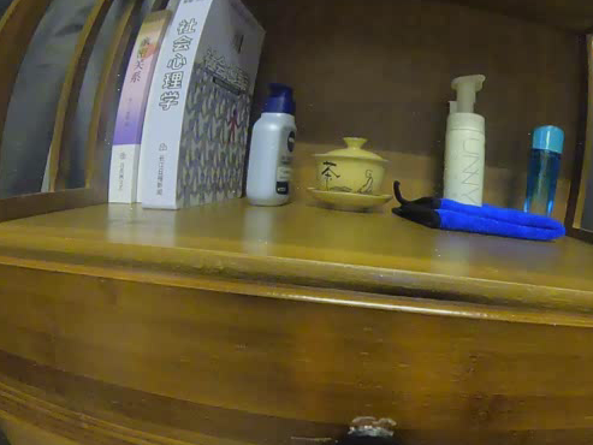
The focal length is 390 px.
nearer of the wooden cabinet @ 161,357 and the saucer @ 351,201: The wooden cabinet.
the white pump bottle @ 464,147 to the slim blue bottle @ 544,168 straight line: 3.6 in.
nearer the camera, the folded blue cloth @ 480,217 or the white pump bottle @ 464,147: The folded blue cloth.
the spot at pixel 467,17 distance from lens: 17.4 in.
